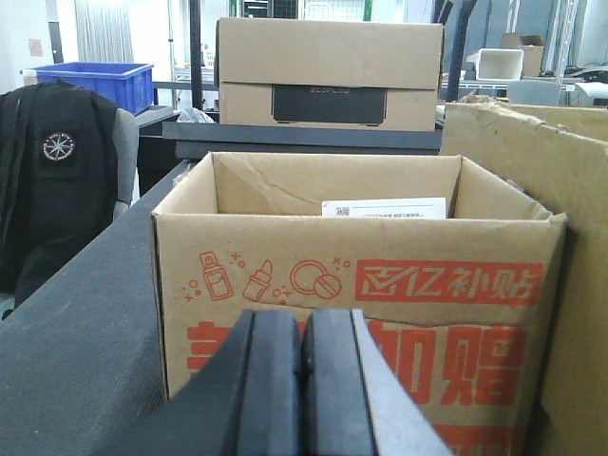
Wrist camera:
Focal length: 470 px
Lengthwise, the closed brown box comes in at around 460 mm.
Between the dark jacket and the closed brown box, the one closer to the camera is the closed brown box.
Width-wise, the closed brown box comes in at 206 mm.
